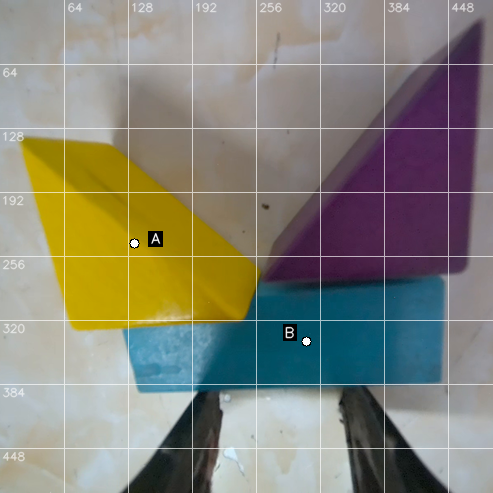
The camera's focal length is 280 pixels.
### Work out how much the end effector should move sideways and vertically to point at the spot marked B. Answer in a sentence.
The gripper is lined up with the spot marked B once it moves 6 mm right and 31 mm up.

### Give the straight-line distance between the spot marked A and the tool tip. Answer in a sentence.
The gap between the jaw tips and the spot marked A is about 69 mm.

